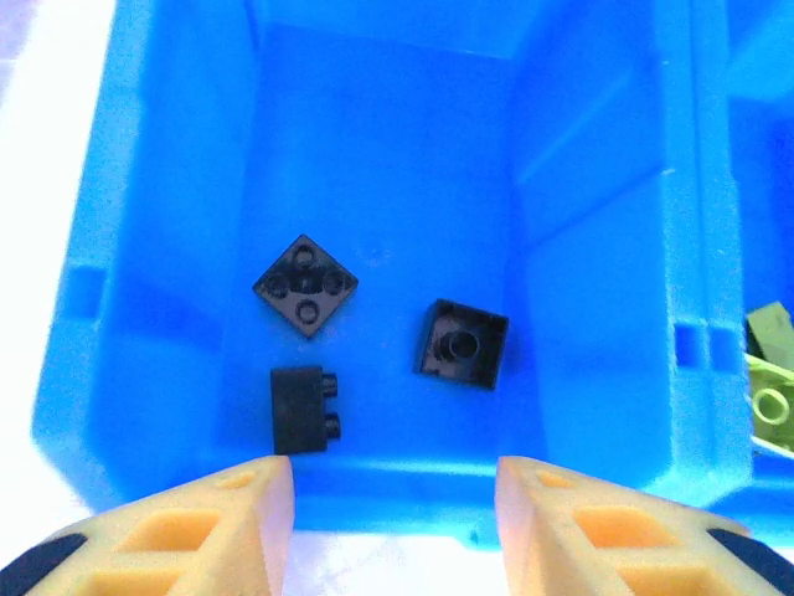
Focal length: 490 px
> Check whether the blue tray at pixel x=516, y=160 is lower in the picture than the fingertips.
no
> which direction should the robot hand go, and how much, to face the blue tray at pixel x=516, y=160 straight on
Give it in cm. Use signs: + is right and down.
[+6.1, -2.9]
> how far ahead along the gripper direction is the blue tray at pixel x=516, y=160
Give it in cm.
17.4
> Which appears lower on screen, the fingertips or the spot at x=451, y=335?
the fingertips
